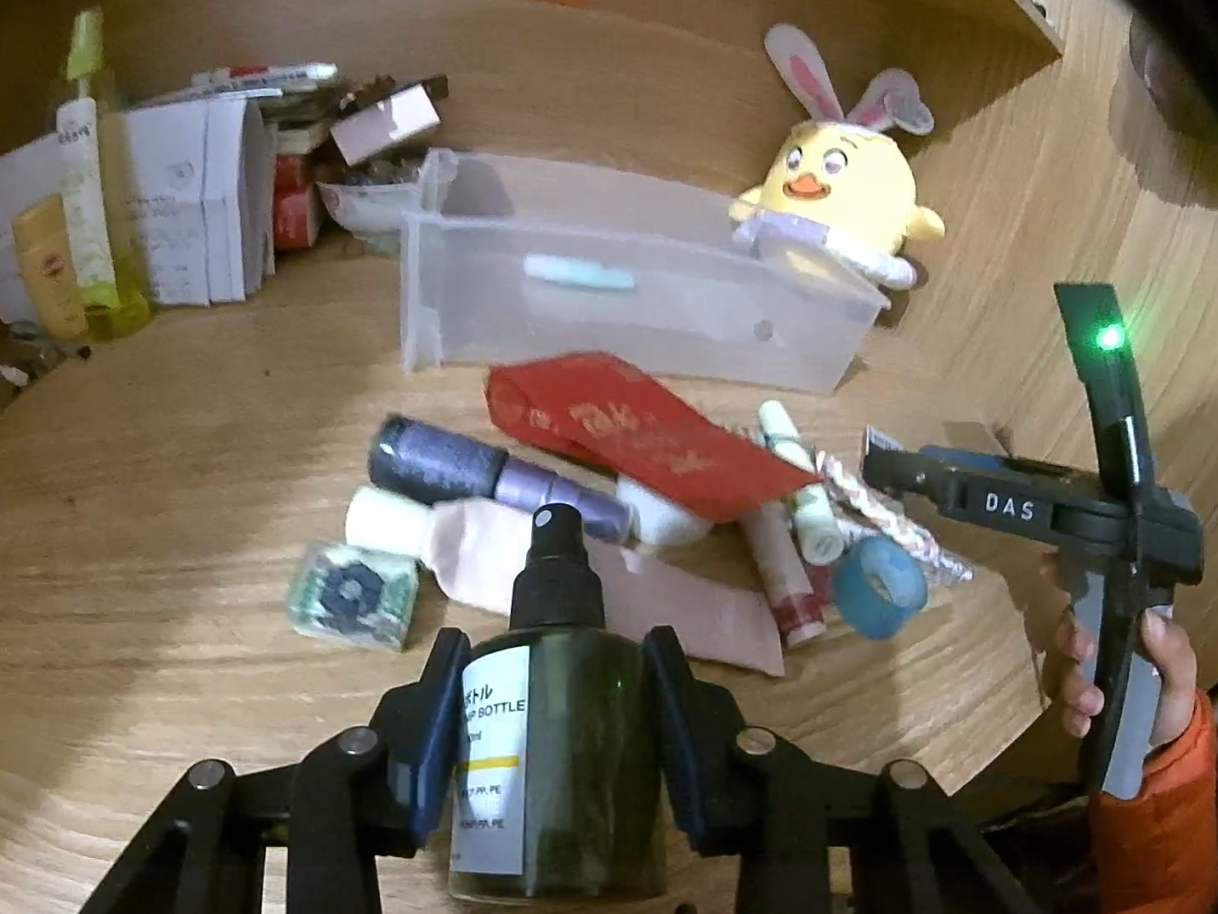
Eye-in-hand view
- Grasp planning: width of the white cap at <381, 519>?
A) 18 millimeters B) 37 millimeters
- A
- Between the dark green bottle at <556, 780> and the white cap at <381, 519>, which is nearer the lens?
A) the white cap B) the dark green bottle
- B
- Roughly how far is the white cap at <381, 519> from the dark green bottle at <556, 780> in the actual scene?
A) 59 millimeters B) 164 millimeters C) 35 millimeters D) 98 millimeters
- D
